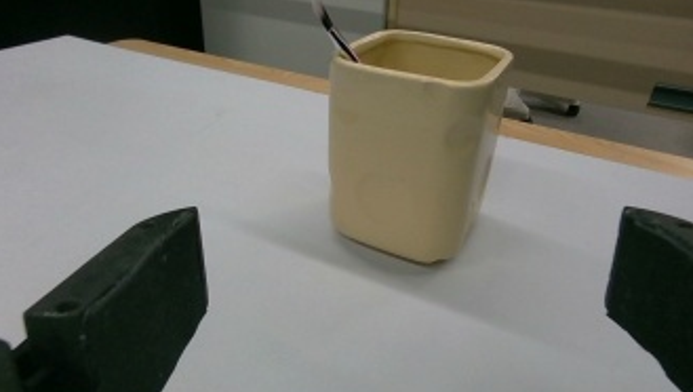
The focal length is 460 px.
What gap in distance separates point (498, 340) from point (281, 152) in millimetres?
225

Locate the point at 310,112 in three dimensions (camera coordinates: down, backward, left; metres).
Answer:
(-0.080, -0.442, 0.034)

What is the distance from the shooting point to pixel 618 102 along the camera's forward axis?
126.7cm

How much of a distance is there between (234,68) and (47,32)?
944mm

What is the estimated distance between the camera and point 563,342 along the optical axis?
21.4 cm

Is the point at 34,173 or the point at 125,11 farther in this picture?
the point at 125,11

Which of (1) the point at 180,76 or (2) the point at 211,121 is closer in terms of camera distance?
(2) the point at 211,121

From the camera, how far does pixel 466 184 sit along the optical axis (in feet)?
0.75

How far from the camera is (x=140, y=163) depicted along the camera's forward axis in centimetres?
35.3

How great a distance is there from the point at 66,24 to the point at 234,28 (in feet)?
2.05

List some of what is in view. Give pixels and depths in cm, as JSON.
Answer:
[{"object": "thin dark stick", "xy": [333, 32], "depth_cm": 22.1}, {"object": "cup", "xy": [416, 144], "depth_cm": 21.5}]

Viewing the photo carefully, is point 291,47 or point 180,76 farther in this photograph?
point 291,47

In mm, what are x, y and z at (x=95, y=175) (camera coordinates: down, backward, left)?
(-14, -336, 180)

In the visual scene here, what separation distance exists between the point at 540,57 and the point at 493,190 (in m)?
1.15

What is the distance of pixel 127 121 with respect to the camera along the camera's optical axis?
416mm

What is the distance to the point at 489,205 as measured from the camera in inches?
12.37

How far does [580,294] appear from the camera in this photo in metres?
0.24

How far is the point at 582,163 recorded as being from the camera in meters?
0.37
